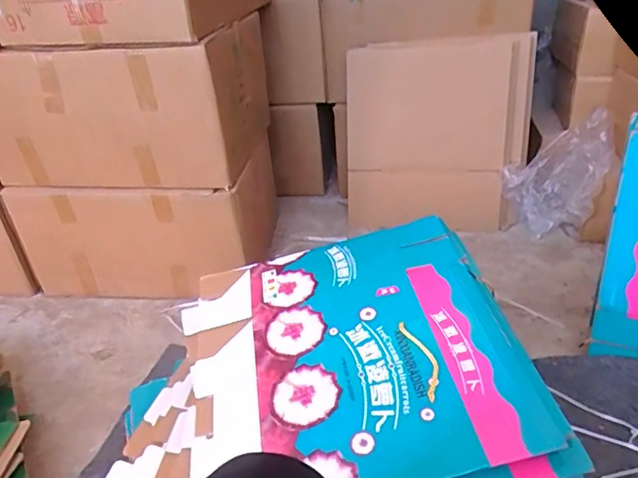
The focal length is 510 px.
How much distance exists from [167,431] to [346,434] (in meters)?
0.299

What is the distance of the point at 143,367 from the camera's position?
3.625 feet

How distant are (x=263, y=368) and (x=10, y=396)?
576mm

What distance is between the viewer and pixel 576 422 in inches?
35.54

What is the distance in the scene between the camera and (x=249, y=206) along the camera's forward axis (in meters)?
1.229

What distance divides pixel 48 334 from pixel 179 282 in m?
0.333

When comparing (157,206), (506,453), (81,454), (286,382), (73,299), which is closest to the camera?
(506,453)

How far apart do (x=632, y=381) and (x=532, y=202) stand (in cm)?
59.6

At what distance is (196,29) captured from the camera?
2.960 ft

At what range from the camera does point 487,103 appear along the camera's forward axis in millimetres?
1786

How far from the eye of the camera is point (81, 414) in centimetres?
100.0

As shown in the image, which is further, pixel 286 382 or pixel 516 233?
pixel 516 233

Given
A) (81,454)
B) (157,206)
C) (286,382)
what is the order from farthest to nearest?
(157,206) → (81,454) → (286,382)

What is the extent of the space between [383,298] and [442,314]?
0.098 meters

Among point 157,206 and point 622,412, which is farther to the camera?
point 157,206

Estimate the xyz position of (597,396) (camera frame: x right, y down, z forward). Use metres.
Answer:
(0.516, 0.292, 0.936)

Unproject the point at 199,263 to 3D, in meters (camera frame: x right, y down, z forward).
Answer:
(-0.315, 0.066, 1.331)

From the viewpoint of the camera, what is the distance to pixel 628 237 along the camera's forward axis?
0.914 metres

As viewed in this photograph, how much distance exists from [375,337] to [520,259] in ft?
2.606

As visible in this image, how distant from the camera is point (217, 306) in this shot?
0.894 meters

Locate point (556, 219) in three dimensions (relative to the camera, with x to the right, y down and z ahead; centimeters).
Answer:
(67.8, -5.5, 144.7)

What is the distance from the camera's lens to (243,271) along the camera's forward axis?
0.928 m

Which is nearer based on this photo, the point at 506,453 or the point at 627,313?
the point at 506,453
